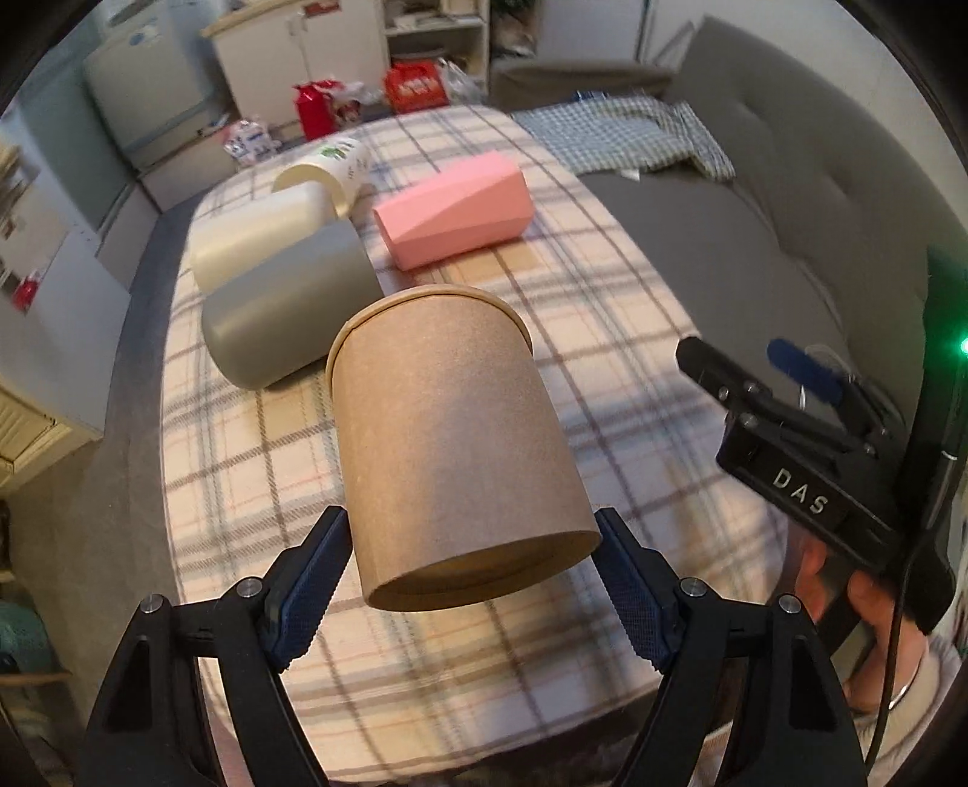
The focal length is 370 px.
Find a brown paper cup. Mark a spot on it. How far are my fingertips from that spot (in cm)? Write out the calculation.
Where the fingertips would meet: at (469, 511), depth ≈ 13.1 cm
Brown paper cup: at (469, 501), depth ≈ 8.3 cm
Forward = object depth − fingertip depth = 8.3 − 13.1 = -4.8 cm
Right of the fingertips ≈ 0.0 cm
Down from the fingertips ≈ -1.5 cm
Total distance = √(forward² + right² + down²) = √((-4.8)² + 0.0² + (-1.5)²) = 5.0 cm
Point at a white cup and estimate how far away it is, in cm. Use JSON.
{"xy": [337, 162], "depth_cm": 22.2}
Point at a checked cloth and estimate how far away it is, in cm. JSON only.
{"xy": [391, 695], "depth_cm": 15.1}
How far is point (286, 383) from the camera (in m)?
0.217
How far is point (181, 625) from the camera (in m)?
0.058
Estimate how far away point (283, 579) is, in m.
0.076
